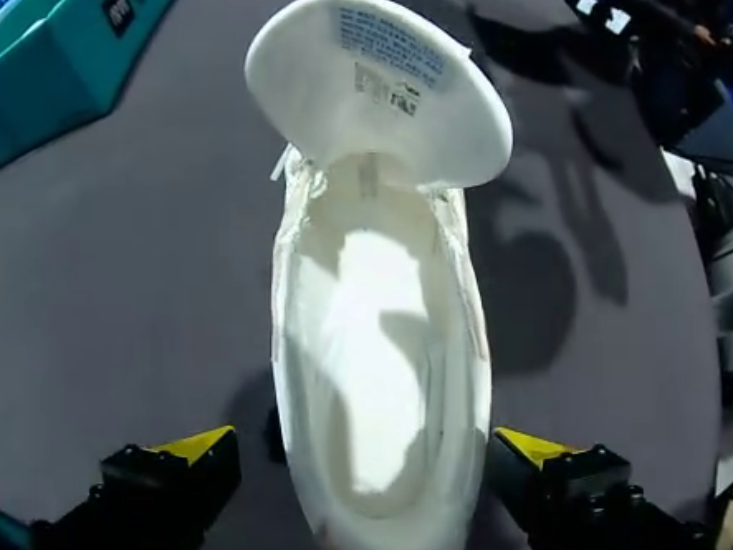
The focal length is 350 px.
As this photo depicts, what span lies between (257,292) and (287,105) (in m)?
0.140

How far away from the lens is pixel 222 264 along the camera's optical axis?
0.713ft

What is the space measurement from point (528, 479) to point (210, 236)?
22.6 cm

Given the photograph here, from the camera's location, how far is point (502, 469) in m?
0.087

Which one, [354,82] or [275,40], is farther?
[354,82]

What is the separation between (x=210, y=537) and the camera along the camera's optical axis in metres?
0.163

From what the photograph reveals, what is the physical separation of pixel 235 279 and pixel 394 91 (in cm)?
16.1

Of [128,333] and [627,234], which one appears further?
[627,234]

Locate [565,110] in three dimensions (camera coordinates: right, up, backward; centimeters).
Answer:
(19.2, 16.9, -27.9)

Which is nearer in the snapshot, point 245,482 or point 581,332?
point 245,482

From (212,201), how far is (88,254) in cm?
11.8

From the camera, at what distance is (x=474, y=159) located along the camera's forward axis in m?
0.090

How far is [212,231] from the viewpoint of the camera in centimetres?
22.4

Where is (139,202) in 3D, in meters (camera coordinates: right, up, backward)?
(-0.177, 0.060, -0.229)

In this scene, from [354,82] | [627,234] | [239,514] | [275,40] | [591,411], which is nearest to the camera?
[275,40]

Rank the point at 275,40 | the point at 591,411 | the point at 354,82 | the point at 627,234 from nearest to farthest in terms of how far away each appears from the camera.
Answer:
1. the point at 275,40
2. the point at 354,82
3. the point at 591,411
4. the point at 627,234

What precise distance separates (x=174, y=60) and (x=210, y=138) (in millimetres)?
150

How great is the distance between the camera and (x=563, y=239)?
9.22 inches

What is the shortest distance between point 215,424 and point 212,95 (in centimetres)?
26.8

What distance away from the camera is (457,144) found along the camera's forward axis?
92mm

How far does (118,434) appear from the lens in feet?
0.585

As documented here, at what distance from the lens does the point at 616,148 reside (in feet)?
0.889

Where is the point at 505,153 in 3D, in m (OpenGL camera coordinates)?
(0.033, 0.030, -0.076)
